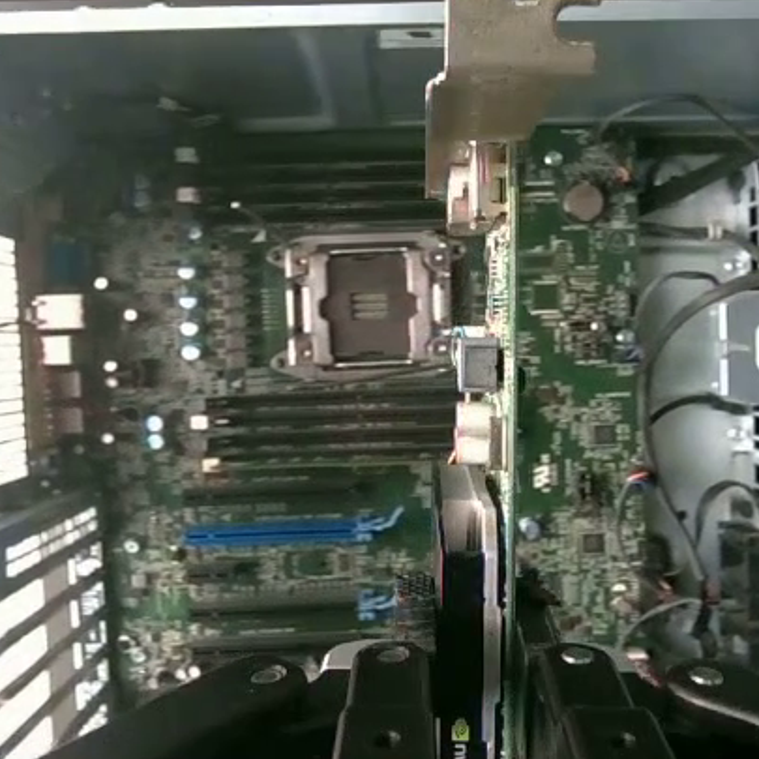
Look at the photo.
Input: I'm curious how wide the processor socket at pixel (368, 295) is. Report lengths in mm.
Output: ~83 mm
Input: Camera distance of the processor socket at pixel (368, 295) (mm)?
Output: ~385 mm
